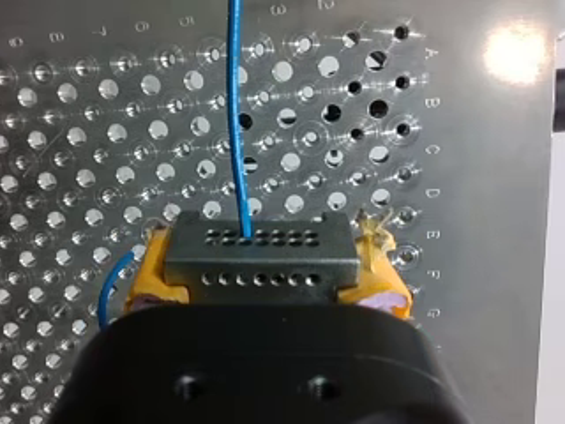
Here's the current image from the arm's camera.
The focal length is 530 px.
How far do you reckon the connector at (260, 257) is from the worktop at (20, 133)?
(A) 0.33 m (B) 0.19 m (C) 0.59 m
B
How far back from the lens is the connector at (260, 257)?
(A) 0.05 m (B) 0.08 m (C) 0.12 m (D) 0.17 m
C
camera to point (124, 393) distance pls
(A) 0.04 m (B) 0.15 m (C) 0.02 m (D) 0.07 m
D
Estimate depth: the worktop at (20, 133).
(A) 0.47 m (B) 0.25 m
B
